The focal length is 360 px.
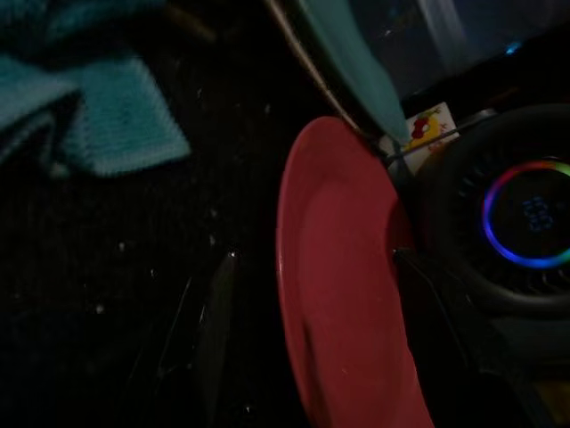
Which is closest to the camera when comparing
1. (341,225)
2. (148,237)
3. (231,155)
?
(148,237)

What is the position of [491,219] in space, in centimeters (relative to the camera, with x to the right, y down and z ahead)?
(17.1, 1.0, 29.5)

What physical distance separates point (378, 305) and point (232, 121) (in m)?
0.149

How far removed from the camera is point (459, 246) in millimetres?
299

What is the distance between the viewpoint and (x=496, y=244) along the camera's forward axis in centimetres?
29.3

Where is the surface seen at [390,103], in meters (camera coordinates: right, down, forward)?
(0.103, -0.100, 0.347)

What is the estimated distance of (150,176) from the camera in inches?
4.79

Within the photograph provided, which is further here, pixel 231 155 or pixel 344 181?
pixel 344 181

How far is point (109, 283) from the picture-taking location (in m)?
0.102

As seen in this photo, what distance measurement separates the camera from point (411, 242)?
1.079 ft

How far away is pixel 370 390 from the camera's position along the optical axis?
19.0cm

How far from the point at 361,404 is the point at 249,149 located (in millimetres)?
136

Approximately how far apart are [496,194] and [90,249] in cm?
30.3

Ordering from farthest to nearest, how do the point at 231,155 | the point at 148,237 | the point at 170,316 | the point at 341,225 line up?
the point at 341,225, the point at 231,155, the point at 148,237, the point at 170,316

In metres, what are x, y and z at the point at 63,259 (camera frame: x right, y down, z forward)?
(-0.057, 0.013, 0.093)

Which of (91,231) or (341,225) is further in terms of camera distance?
(341,225)

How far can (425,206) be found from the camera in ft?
1.036

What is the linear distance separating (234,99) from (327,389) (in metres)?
0.140

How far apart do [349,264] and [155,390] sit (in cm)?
17.0

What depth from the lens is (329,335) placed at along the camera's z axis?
17.0cm

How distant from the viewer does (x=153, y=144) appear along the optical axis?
123mm

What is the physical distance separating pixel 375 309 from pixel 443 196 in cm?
13.1
